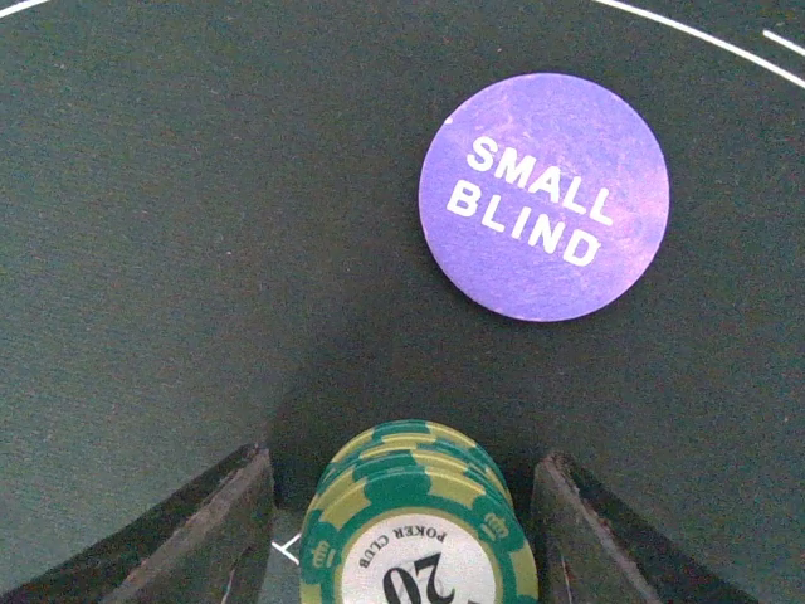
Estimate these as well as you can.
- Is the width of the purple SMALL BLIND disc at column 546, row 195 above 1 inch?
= yes
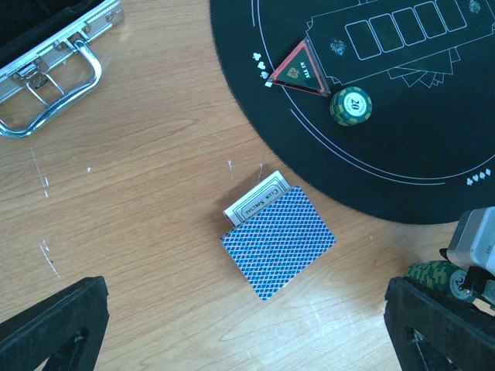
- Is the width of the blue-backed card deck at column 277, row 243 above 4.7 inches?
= no
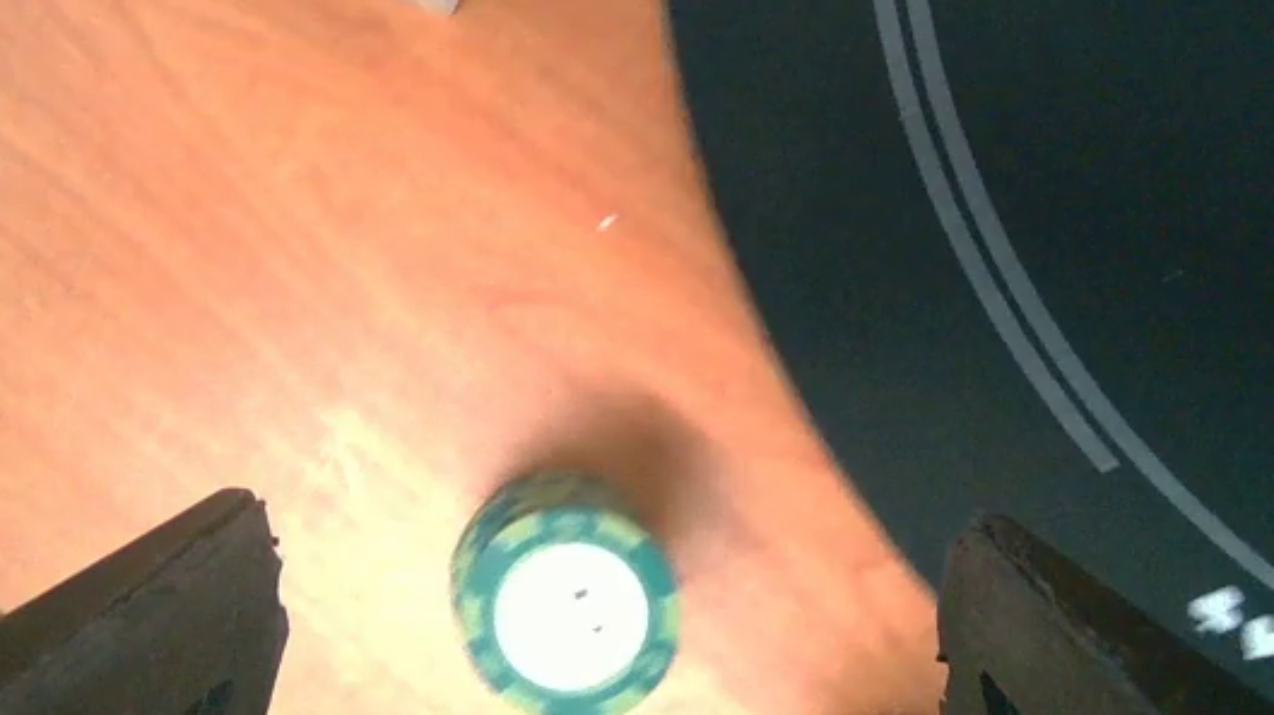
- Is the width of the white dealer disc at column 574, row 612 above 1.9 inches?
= no
